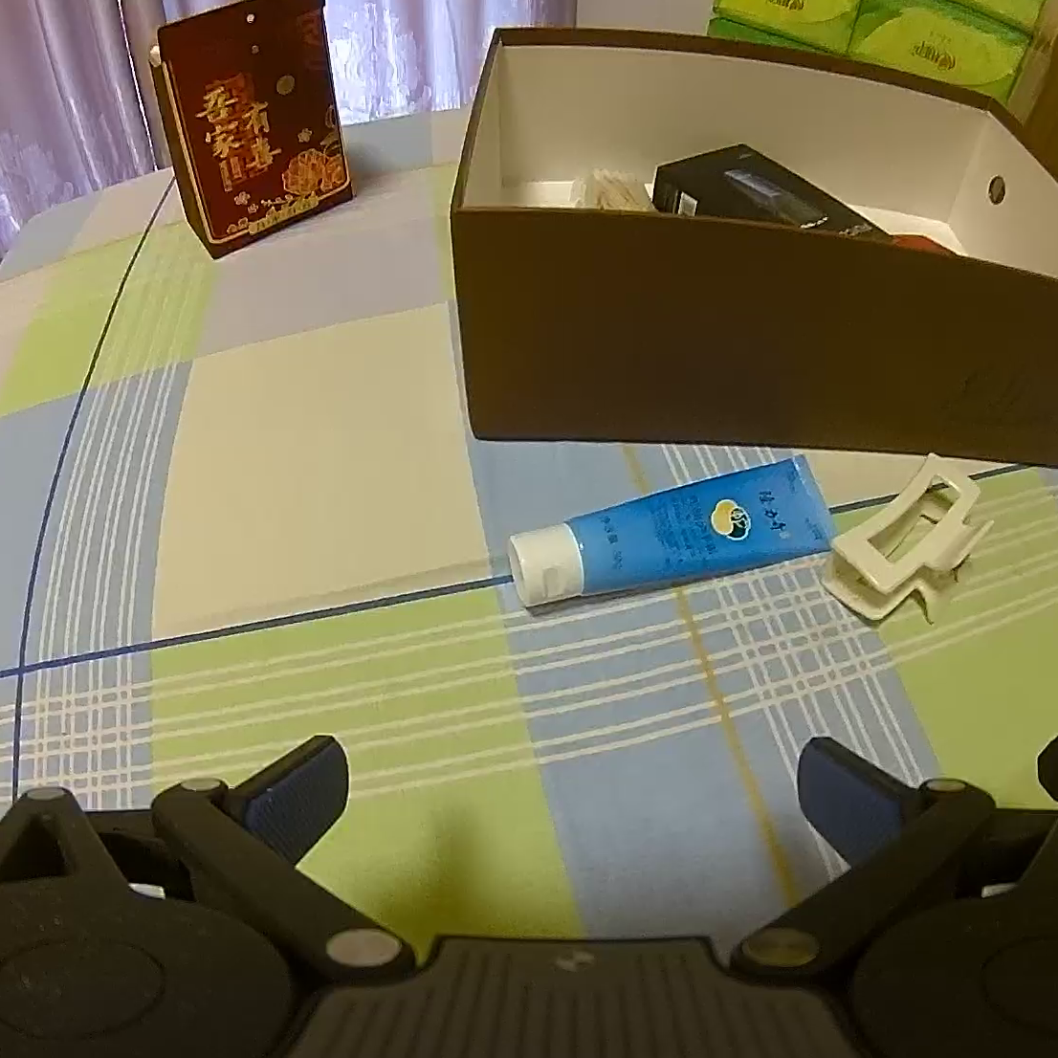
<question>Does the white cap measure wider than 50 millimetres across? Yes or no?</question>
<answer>no</answer>
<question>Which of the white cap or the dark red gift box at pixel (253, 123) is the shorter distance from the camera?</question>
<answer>the white cap</answer>
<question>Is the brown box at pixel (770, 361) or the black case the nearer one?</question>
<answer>the brown box</answer>
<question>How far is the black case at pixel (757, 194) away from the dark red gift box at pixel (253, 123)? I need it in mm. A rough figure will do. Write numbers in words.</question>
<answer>two hundred ninety-eight millimetres</answer>
